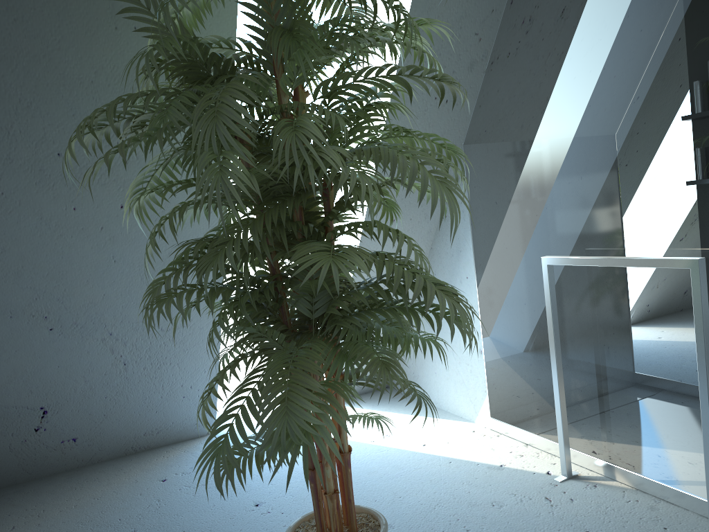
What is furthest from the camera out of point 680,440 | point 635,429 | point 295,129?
point 635,429

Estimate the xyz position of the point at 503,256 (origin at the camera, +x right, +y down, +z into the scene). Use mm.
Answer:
(654, -41, 2705)

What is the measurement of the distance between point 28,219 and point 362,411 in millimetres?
2010

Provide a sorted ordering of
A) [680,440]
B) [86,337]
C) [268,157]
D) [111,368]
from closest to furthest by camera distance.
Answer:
[268,157]
[680,440]
[86,337]
[111,368]

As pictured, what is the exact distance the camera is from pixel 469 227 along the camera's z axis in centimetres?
289

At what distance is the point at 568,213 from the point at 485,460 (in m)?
1.10

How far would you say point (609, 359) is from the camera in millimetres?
2249

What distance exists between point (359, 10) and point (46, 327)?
5.81ft

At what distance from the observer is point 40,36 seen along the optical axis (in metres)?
1.84

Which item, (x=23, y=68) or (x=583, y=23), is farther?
(x=583, y=23)

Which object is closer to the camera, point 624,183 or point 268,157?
point 268,157

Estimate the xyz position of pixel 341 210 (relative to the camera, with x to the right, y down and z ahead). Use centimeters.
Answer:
(-3, -13, 146)

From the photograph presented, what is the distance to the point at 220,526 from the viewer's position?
231cm

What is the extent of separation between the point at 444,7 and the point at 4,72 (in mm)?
1548

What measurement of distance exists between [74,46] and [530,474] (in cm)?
224

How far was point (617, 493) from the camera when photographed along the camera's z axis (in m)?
2.20

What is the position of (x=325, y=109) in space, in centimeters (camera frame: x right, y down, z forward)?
(-6, -35, 139)

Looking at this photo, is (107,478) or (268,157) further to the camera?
(107,478)

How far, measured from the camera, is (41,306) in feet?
7.94

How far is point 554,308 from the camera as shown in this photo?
2309 mm

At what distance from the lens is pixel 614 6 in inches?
79.6

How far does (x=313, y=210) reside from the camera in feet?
5.36

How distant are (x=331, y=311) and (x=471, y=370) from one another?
5.89 feet
